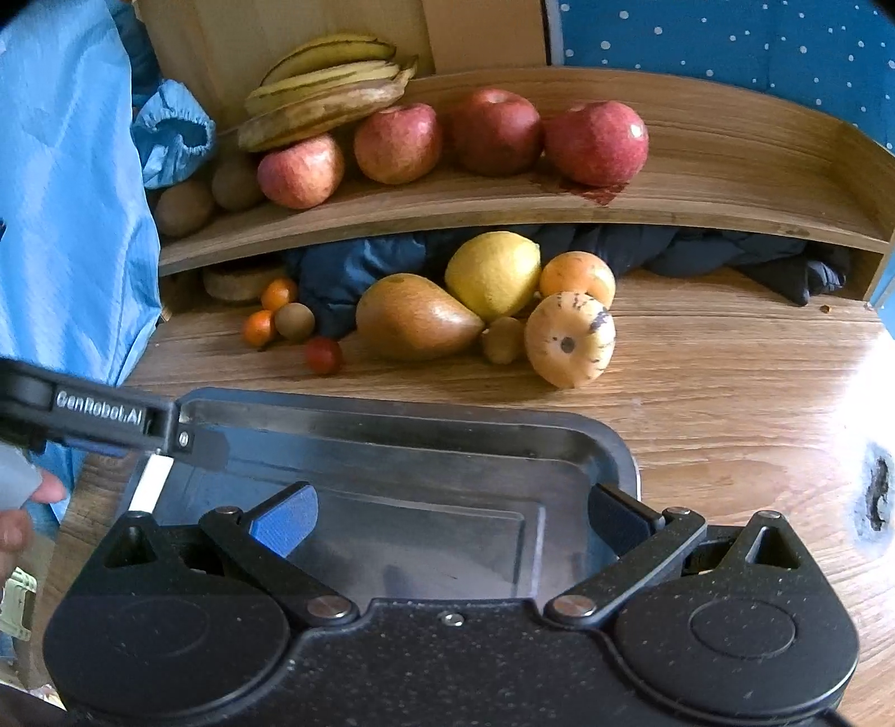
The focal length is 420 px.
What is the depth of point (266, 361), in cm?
28.4
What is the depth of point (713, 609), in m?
0.048
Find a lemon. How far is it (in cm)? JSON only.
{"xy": [493, 274], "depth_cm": 23.6}
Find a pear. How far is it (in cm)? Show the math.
Location: (417, 316)
Opposite edges: (367, 290), (452, 354)
Apparent span = √((452 − 367)² + (354 − 290)²) = 106 px
True span ≈ 6.1 cm
Depth = focal length × true span ÷ apparent span = 420 × 6.1 ÷ 106 = 24.2 cm
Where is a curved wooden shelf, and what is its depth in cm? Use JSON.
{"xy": [504, 210], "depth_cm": 24.0}
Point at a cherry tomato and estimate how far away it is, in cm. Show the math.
Location: (323, 355)
Opposite edges: (320, 337), (325, 376)
Apparent span = √((325 − 320)² + (376 − 337)²) = 39 px
True span ≈ 2.5 cm
Depth = focal length × true span ÷ apparent span = 420 × 2.5 ÷ 39 = 26.9 cm
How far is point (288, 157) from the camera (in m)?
0.240
